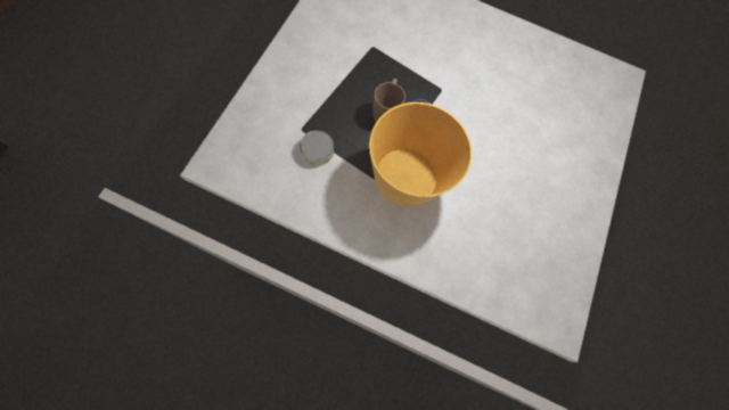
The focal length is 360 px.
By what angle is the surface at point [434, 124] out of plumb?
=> 10 degrees
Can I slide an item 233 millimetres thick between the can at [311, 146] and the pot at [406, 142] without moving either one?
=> no
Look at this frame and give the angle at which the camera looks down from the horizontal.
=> 72 degrees
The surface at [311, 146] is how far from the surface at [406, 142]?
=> 241 millimetres
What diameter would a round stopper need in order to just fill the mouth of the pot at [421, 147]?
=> 214 millimetres
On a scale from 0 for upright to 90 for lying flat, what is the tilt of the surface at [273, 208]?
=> 90 degrees
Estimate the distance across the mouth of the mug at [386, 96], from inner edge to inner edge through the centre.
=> 72 millimetres
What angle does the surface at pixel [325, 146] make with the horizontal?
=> 1 degree
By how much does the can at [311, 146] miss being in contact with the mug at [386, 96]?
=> 130 millimetres
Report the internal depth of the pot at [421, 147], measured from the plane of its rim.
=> 166 millimetres
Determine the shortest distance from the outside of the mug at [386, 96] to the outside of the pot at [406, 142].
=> 46 millimetres
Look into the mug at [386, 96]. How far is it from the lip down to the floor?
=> 92 millimetres
